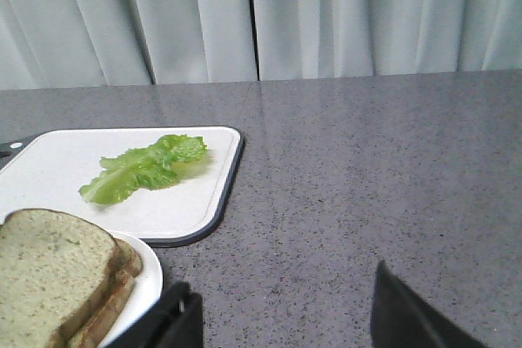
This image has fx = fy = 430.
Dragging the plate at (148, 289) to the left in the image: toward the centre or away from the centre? away from the centre
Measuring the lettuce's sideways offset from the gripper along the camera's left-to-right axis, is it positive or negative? negative
